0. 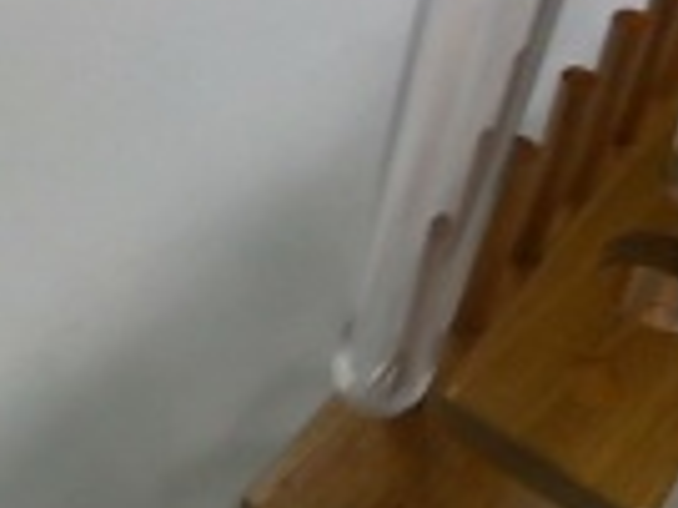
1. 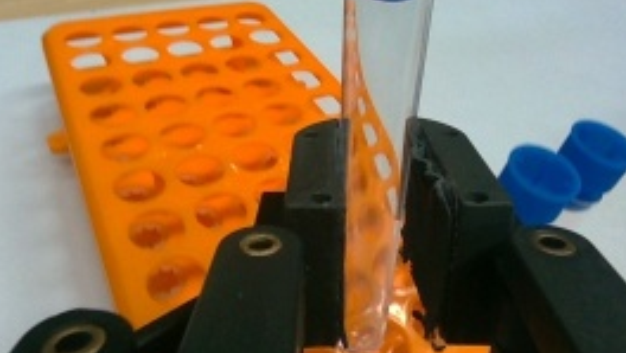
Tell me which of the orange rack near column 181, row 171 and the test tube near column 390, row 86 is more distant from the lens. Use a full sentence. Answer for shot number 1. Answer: Checking the orange rack near column 181, row 171 against the test tube near column 390, row 86, the farther from the camera turns out to be the orange rack.
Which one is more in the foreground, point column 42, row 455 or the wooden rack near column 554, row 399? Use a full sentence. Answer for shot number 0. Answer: Looking at point column 42, row 455 and the wooden rack near column 554, row 399, the camera sits closer to the wooden rack near column 554, row 399.
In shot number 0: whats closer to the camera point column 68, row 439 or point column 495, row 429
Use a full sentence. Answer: Between point column 68, row 439 and point column 495, row 429, the one more in the foreground is point column 495, row 429.
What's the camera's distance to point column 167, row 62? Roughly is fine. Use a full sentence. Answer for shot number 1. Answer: Point column 167, row 62 is at a depth of 25 centimetres.
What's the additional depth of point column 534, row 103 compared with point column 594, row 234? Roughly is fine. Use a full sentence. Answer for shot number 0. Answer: From the viewpoint, point column 534, row 103 is farther than point column 594, row 234 by approximately 16 centimetres.
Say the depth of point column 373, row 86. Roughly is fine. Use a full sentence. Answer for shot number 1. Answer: The distance between the lens and point column 373, row 86 is 7 centimetres.
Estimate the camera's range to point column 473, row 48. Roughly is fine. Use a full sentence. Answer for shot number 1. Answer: From the lens, point column 473, row 48 is about 40 centimetres away.
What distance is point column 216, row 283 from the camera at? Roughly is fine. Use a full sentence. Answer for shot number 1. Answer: Point column 216, row 283 sits 7 centimetres from the camera.
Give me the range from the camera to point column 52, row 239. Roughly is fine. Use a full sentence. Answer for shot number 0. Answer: Seen from the camera, point column 52, row 239 lies at a depth of 29 centimetres.
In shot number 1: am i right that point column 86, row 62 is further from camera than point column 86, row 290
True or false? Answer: true
